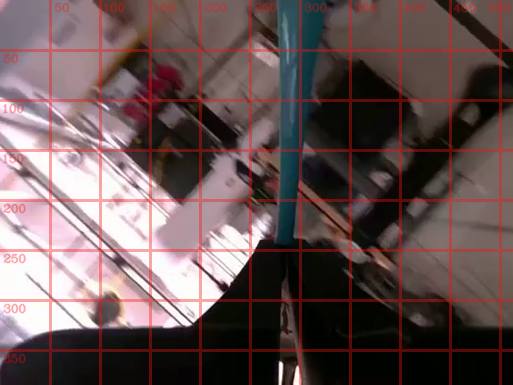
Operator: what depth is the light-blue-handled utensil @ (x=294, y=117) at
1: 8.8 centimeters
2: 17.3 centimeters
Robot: 1: 8.8 centimeters
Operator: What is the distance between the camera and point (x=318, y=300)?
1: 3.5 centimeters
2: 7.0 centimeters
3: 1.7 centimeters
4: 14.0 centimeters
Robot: 2: 7.0 centimeters
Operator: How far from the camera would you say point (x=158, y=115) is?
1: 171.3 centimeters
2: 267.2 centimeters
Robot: 2: 267.2 centimeters
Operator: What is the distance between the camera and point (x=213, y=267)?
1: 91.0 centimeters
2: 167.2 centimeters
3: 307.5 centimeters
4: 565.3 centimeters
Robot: 3: 307.5 centimeters
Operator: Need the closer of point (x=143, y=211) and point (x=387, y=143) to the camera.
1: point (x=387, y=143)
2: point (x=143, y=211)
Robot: 1: point (x=387, y=143)
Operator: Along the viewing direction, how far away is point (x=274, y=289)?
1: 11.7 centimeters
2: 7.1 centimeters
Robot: 2: 7.1 centimeters
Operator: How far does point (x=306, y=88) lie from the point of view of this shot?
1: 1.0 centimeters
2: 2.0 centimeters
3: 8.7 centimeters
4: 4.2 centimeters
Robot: 3: 8.7 centimeters
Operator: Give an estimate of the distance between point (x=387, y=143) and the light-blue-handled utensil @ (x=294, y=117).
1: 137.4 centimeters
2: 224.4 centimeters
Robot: 2: 224.4 centimeters
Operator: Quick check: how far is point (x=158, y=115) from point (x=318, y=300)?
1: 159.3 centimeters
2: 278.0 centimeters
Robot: 2: 278.0 centimeters
